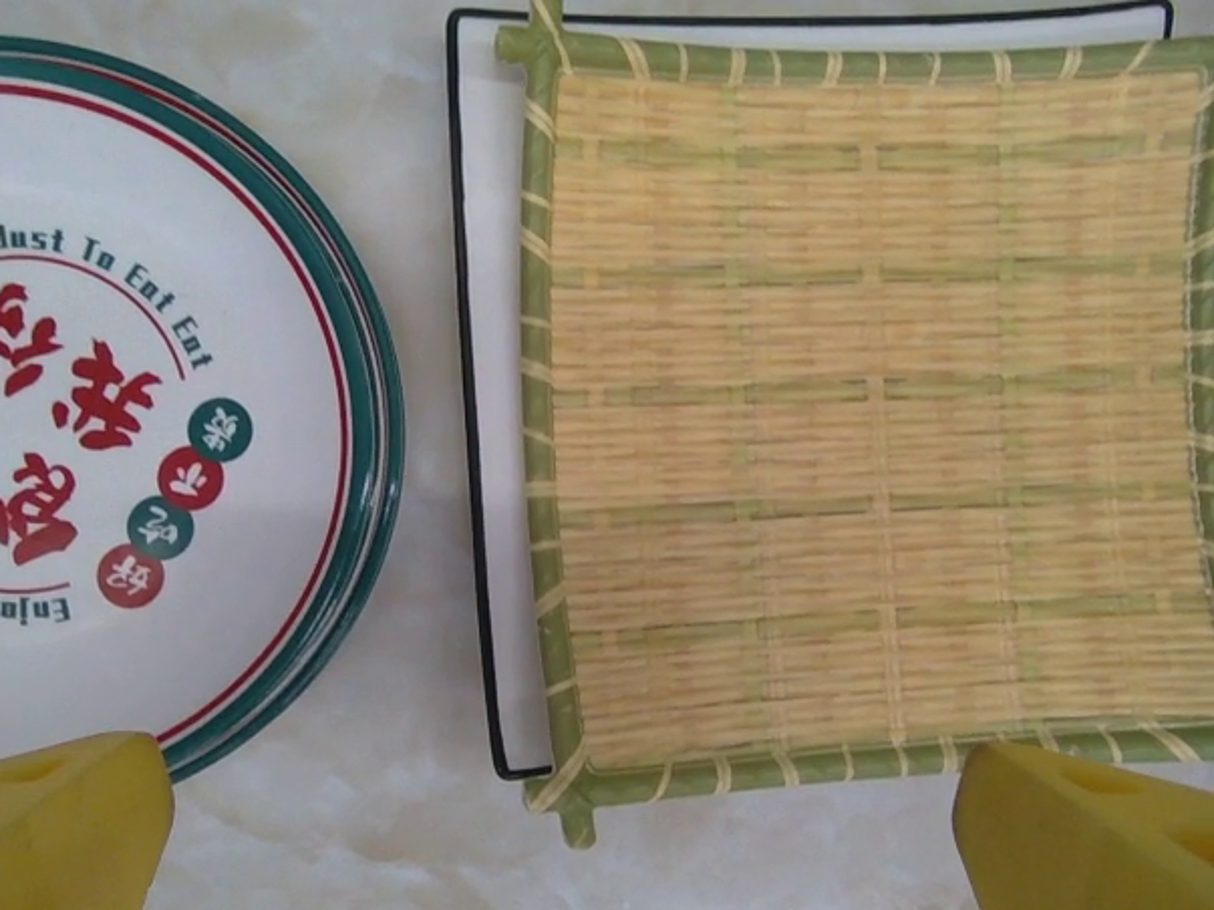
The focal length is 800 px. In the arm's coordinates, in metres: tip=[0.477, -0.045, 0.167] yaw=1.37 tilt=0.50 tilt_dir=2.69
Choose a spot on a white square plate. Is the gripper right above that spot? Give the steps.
White square plate: pixel (490, 504)
Spot straight below the gripper: (501, 626)
Error right in the image ~ -0.003 m
Error up in the image ~ 0.033 m
Image right, in the arm's axes = (cos(yaw), sin(yaw)) = (cos(1.37), sin(1.37)) = (0.199, 0.980)
Image up, in the arm's axes = (-sin(yaw), cos(yaw)) = (-0.980, 0.199)
Move = error right * image right + error up * image up = -0.003 * (0.199, 0.980) + 0.033 * (-0.980, 0.199) = (-0.033, 0.004) m
Goal = tip + move = (0.477, -0.045) + (-0.033, 0.004) = (0.444, -0.041) m
Distance to move = sqrt((-0.033)**2 + 0.004**2) = 0.033 m
Lined up (within 0.02 m)? 0.033 >= 0.02, so no
